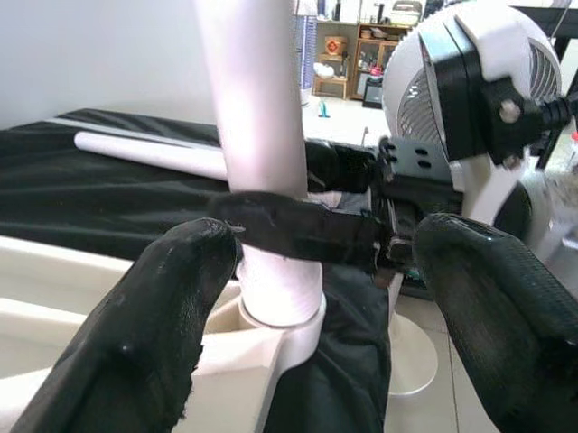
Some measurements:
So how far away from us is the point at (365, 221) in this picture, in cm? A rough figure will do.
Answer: 15 cm
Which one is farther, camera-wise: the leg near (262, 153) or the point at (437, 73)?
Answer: the leg near (262, 153)
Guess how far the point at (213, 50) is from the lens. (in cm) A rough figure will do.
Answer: 13 cm
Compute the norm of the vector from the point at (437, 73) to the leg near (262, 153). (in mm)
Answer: 69 mm
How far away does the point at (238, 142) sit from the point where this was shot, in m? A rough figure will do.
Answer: 0.15 m
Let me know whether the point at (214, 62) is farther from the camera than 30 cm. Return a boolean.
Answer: false
